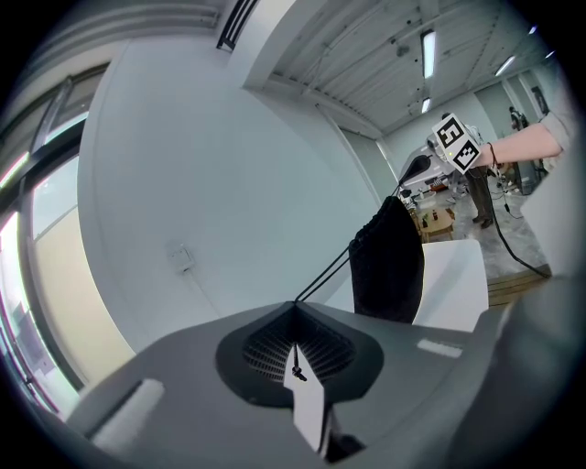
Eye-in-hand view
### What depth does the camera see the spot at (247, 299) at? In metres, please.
Maybe 0.569 metres.

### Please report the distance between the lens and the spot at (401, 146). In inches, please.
Depth: 139.7 inches.

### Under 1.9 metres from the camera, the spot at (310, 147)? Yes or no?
yes

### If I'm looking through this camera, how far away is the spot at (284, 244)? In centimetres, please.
Roughly 74.6 centimetres from the viewpoint.

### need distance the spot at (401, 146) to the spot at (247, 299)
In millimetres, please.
About 5934 millimetres, straight-line.

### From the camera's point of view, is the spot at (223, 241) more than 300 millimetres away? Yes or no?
yes

